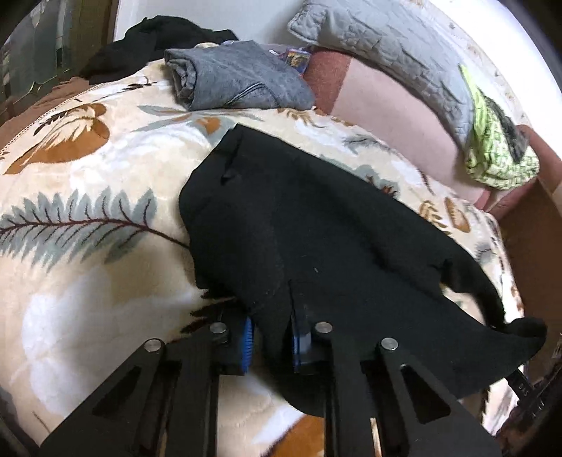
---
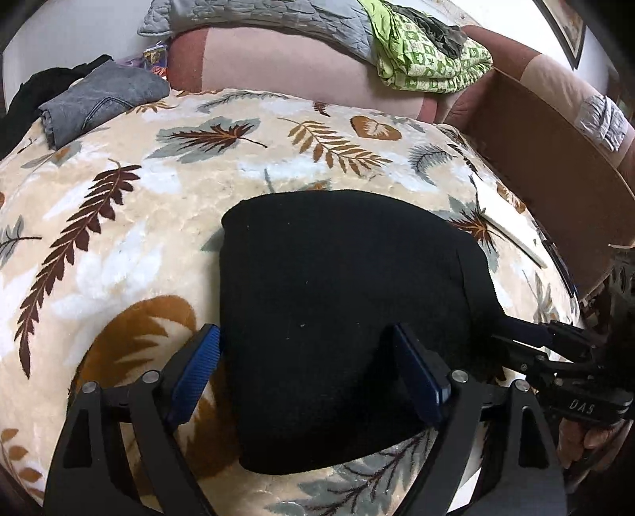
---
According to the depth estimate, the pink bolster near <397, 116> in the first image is 42.6 centimeters from the camera.
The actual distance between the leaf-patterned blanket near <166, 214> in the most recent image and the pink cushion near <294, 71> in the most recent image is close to 49.7 centimeters.
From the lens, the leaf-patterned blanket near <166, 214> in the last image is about 18.2 centimeters away.
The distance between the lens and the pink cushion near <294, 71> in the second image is 45.3 centimeters.
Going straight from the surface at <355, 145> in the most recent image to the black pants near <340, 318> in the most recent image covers 30.4 centimeters.
